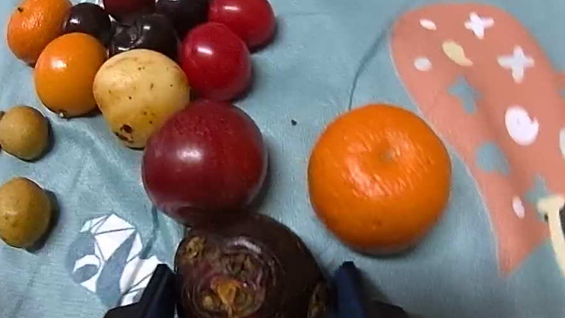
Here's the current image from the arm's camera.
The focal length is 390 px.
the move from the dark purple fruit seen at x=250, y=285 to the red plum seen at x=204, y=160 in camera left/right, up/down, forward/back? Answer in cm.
1.3 cm left, 3.5 cm up, 0.8 cm forward
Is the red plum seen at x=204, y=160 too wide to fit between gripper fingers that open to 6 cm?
No
